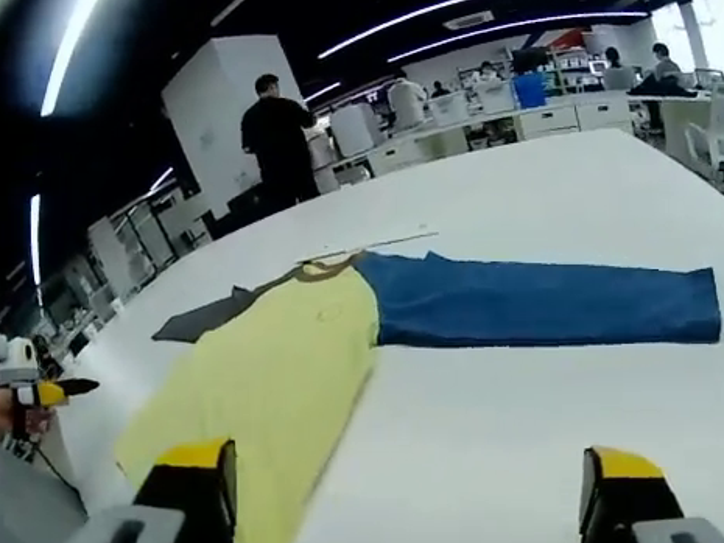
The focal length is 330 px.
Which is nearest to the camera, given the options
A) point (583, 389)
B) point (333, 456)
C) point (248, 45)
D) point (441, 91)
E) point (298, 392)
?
point (583, 389)

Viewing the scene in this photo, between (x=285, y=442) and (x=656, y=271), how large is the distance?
351 mm

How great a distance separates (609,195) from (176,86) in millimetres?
3878

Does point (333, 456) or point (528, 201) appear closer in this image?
point (333, 456)

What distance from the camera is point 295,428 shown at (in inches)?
9.47

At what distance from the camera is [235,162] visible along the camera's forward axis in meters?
2.935

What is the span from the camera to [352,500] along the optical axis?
16.6cm

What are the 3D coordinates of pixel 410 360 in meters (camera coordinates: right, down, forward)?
(0.039, 0.073, 0.261)

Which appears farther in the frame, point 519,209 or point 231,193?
point 231,193

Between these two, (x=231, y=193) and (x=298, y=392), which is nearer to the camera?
(x=298, y=392)

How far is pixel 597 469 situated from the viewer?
0.067 meters

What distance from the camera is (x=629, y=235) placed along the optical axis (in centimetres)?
26.6

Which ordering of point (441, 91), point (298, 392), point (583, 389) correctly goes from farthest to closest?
point (441, 91) → point (298, 392) → point (583, 389)

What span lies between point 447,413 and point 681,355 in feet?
0.560

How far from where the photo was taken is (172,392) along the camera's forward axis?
0.383m

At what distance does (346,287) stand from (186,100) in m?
3.536

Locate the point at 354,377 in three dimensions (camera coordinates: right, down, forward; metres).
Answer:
(-0.008, 0.088, 0.265)

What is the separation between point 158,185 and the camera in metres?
5.584

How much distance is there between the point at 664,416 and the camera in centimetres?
11.2

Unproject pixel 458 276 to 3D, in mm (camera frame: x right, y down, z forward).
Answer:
(103, 5, 339)

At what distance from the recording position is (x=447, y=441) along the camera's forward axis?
0.586 feet

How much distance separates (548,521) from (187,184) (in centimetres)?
401.7

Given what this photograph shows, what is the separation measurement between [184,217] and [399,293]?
6623mm
